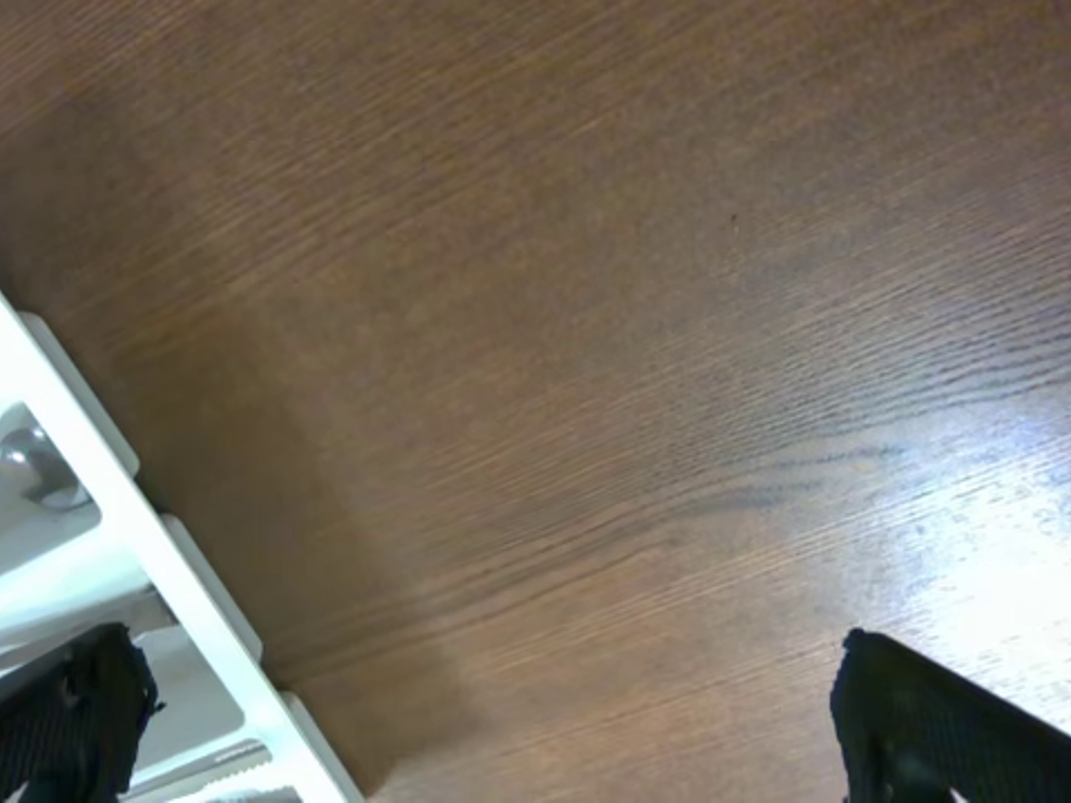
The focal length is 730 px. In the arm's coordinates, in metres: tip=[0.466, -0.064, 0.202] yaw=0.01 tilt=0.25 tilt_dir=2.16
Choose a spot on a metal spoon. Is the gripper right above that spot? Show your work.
Metal spoon: pixel (25, 469)
Where the gripper would land: (559, 374)
Offset right in the picture ≈ -0.234 m
Offset up in the picture ≈ -0.049 m
Picture right, in the arm's axes = (cos(yaw), sin(yaw)) = (cos(0.01), sin(0.01)) = (1.000, 0.010)
Picture up, in the arm's axes = (-sin(yaw), cos(yaw)) = (-0.010, 1.000)
Move = offset right × picture right + offset up × picture up = -0.234 × (1.000, 0.010) + (-0.049) × (-0.010, 1.000) = (-0.234, -0.051) m
Target = tip + move = (0.466, -0.064) + (-0.234, -0.051) = (0.232, -0.115) m
Distance to move = √((-0.234)² + (-0.051)²) = 0.239 m
Lined up (within 0.02 m)? 0.239 ≥ 0.02, so no
